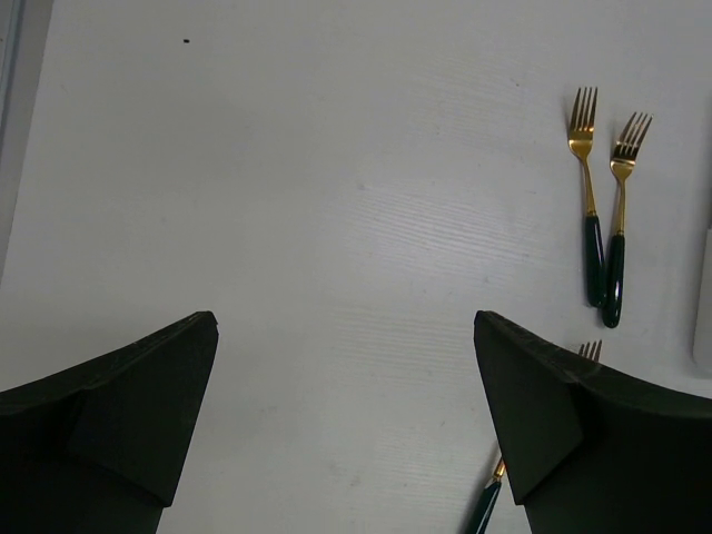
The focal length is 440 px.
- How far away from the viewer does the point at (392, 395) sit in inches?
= 14.1
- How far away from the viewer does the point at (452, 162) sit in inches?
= 14.4
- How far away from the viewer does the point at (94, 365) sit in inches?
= 3.8
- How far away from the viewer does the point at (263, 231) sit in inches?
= 13.4
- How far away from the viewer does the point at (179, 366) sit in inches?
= 4.8
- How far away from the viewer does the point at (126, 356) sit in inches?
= 4.0
